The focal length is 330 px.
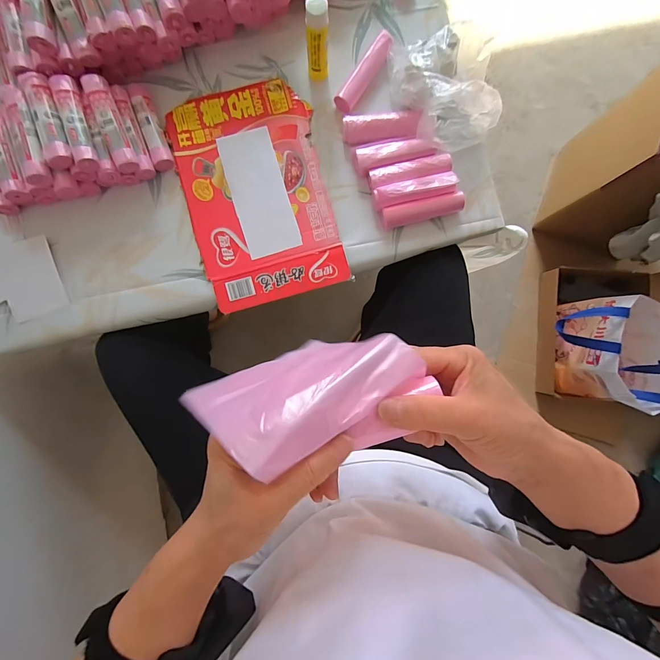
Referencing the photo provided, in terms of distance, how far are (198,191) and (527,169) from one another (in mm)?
911

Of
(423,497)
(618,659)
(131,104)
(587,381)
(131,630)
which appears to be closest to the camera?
(618,659)

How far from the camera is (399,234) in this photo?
0.49m

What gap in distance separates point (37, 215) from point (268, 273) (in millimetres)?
328

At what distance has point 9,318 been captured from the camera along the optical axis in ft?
1.50

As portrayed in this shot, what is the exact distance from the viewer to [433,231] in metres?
0.50

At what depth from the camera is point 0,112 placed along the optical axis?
424 millimetres

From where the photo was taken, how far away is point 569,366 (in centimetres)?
80.3

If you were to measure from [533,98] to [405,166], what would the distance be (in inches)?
35.88

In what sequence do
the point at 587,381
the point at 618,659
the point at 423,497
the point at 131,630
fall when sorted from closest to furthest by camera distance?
1. the point at 618,659
2. the point at 131,630
3. the point at 423,497
4. the point at 587,381

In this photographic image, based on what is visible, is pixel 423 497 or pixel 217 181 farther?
pixel 217 181

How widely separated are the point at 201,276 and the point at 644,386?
977mm

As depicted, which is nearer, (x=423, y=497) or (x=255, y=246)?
(x=423, y=497)

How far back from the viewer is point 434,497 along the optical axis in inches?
12.48

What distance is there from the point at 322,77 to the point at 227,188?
213 millimetres

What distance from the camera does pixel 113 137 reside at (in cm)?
42.4

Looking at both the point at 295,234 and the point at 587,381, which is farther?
the point at 587,381

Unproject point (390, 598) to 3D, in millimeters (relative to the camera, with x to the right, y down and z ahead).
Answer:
(40, 177, 219)

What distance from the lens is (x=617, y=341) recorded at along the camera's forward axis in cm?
67.9

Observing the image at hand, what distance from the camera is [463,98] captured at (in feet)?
1.33

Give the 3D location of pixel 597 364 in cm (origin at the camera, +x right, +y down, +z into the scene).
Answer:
(58.0, 7.5, 72.1)

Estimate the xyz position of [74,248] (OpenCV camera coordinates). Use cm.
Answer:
(-35.8, -11.4, 46.5)

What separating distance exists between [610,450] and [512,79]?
1135 millimetres
